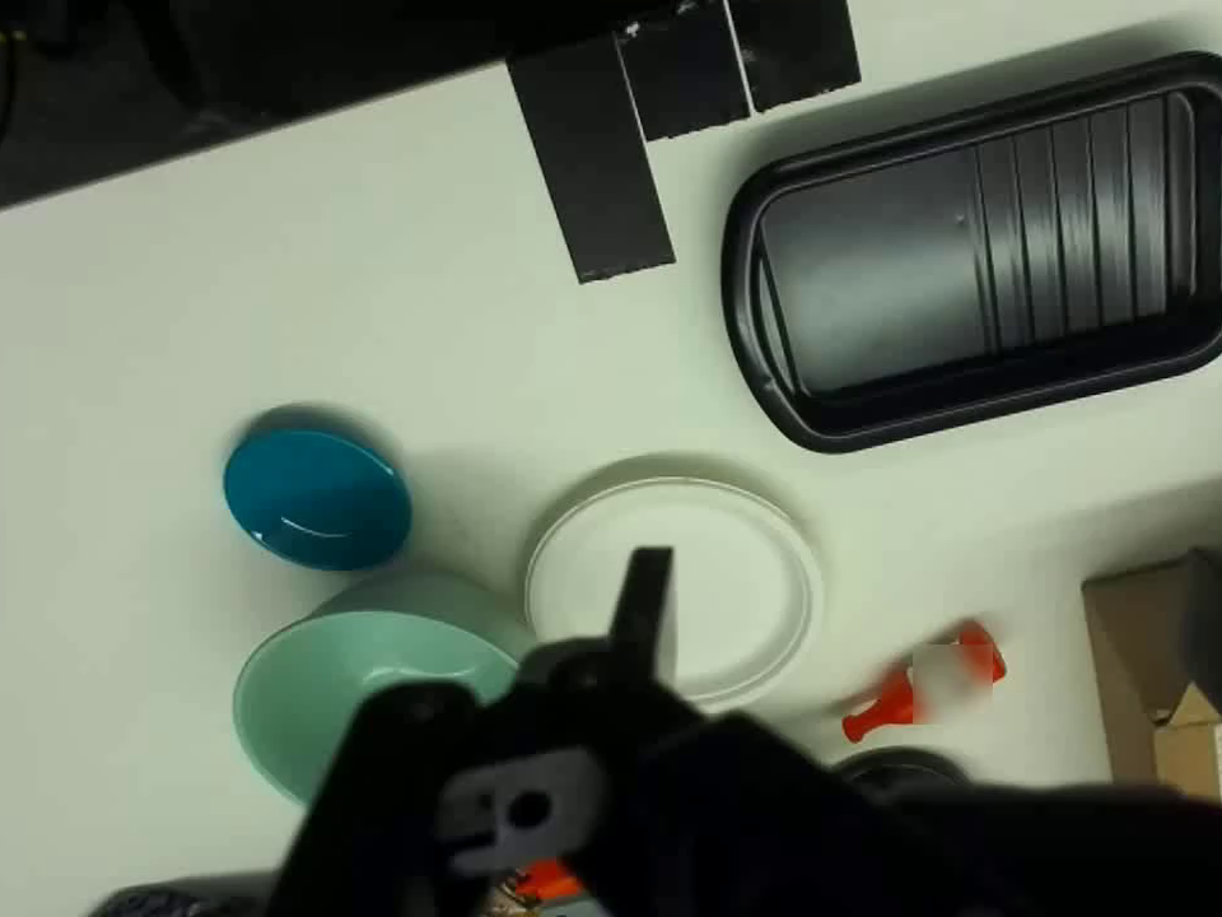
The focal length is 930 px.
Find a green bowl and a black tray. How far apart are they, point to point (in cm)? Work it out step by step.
Green bowl: at (425, 613), depth ≈ 46.6 cm
Black tray: at (997, 263), depth ≈ 45.9 cm
Difference across the image ≈ 33.2 cm
Depth difference = 46.6 - 45.9 = 0.7 cm
Straight-line distance = √(difference across the image² + depth difference²) = √(33.2² + 0.7²) = 33.2 cm
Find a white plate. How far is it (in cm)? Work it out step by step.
Position in the image: (747, 587)
Opposite edges: (552, 527), (811, 636)
Span in the image = √((811 - 552)² + (636 - 527)²) = 281 px
True span ≈ 16.8 cm
Depth = focal length · true span / span in the image = 930 · 16.8 / 281 = 55.6 cm
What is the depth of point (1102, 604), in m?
0.545
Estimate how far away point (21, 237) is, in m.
0.443
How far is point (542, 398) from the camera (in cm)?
49.5
